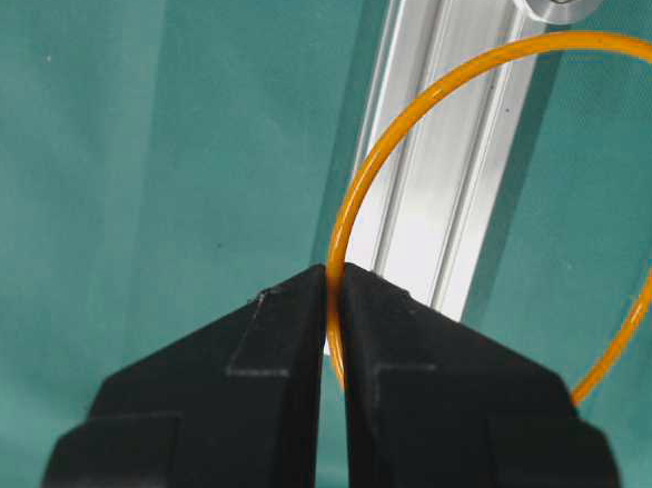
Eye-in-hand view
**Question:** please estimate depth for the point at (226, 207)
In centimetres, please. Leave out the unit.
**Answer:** 33.5

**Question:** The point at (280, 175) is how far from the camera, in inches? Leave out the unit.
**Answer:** 13.0

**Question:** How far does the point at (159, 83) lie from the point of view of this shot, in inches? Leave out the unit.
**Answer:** 12.2

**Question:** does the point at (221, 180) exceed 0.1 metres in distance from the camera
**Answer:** Yes.

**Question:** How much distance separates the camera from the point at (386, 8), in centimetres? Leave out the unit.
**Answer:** 30.4

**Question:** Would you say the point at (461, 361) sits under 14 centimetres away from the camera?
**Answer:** Yes.

